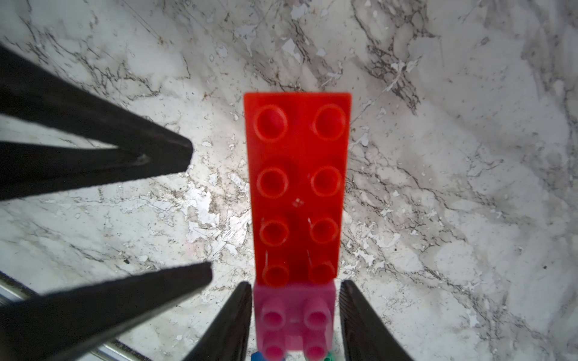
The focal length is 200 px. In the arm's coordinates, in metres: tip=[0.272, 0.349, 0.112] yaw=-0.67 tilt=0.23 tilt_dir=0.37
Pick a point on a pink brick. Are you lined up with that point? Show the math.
Pink brick: at (294, 315)
Spot straight below the gripper: (291, 294)
Error right in the image ≈ -0.001 m
Error up in the image ≈ 0.007 m (measured in the arm's xy plane; from this camera angle, the point appears below the landing spot)
Image right, in the arm's axes = (cos(yaw), sin(yaw)) = (cos(-0.67), sin(-0.67)) = (0.784, -0.621)
Image up, in the arm's axes = (-sin(yaw), cos(yaw)) = (0.621, 0.784)
Move = error right × image right + error up × image up = -0.001 × (0.784, -0.621) + 0.007 × (0.621, 0.784) = (0.004, 0.006) m
Goal = tip + move = (0.272, 0.349) + (0.004, 0.006) = (0.276, 0.355) m
Distance to move = √(0.004² + 0.006²) = 0.007 m
Lined up (within 0.02 m)? 0.007 < 0.02, so yes
